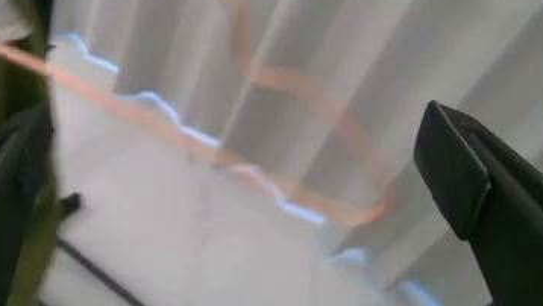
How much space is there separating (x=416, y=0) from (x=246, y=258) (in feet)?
2.505

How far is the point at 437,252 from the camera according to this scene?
130.9cm

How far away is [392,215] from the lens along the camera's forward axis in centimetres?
134.4

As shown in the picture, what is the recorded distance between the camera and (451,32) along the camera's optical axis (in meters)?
1.054

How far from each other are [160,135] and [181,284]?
1.670 ft

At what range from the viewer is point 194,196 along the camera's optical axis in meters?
1.423

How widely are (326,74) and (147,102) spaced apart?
0.653 meters

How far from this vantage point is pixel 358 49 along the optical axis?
1.175 meters

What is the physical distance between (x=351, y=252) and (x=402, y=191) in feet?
0.973

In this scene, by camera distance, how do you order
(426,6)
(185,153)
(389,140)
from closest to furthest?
1. (426,6)
2. (389,140)
3. (185,153)

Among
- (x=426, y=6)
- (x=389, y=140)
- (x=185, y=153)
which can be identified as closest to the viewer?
(x=426, y=6)

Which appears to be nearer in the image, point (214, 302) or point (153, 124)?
point (214, 302)

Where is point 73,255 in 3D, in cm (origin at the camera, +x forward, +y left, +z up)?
(114.0, 47.6, -24.8)

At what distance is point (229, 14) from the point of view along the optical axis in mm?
1301

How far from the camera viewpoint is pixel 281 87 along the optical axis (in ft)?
4.427

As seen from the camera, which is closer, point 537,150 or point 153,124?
point 537,150

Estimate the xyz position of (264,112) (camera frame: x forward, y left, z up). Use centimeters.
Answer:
(141.4, 2.4, 11.5)

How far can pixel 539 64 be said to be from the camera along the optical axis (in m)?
1.008

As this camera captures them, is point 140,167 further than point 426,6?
Yes

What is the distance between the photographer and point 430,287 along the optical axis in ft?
4.736

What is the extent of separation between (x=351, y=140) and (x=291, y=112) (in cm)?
18.1

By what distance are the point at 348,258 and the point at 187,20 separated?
836 millimetres

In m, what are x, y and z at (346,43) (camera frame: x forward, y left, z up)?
(1.190, -0.173, 0.261)
